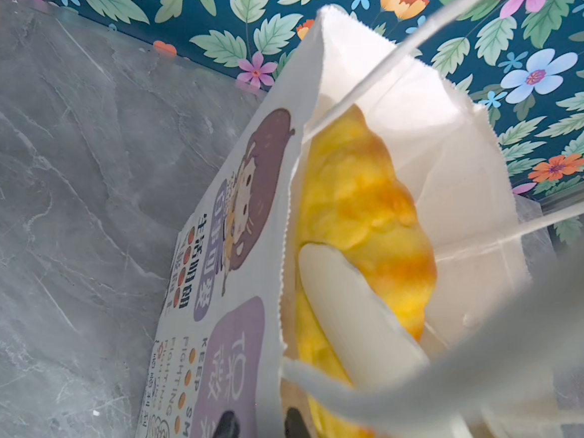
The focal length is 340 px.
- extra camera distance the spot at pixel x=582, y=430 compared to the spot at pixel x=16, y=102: 237 millimeters
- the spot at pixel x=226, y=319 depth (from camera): 130 millimeters
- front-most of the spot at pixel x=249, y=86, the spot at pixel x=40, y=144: the spot at pixel x=40, y=144
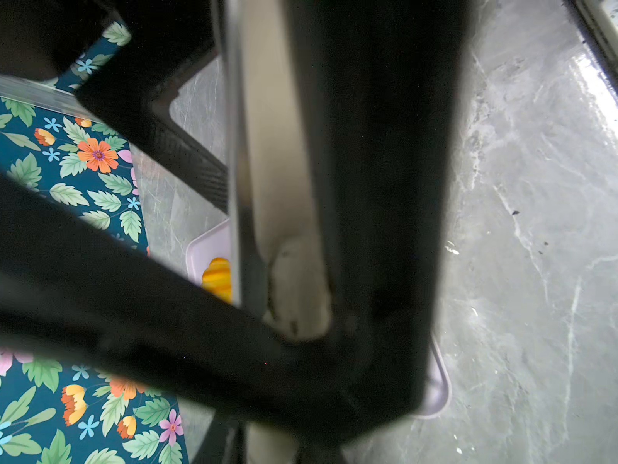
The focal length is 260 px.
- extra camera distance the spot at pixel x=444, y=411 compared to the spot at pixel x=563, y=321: 40 millimeters
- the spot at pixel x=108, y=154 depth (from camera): 590 millimeters
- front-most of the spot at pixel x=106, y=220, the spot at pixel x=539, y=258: the spot at pixel x=539, y=258
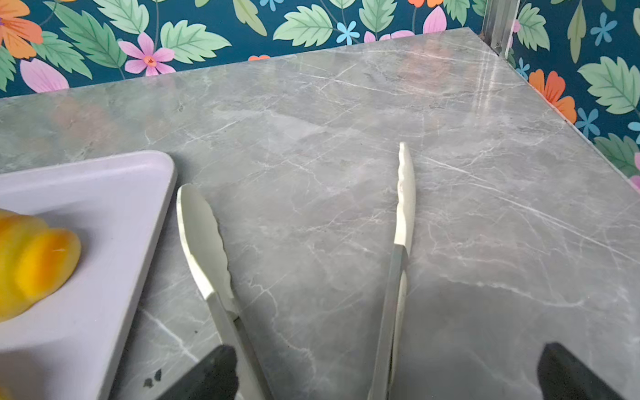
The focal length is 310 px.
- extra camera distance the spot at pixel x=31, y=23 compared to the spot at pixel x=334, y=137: 124 millimeters
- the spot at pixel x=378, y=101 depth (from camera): 317 millimeters
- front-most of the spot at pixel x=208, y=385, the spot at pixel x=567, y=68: the spot at pixel x=208, y=385
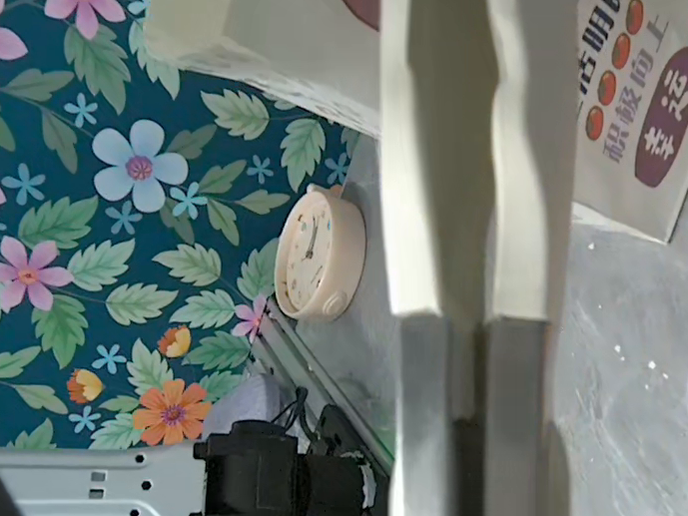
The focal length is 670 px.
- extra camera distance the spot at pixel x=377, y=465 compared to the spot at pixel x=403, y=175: 495 millimeters
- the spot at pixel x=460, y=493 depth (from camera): 76 millimeters
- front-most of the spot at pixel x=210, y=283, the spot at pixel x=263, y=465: the spot at pixel x=263, y=465
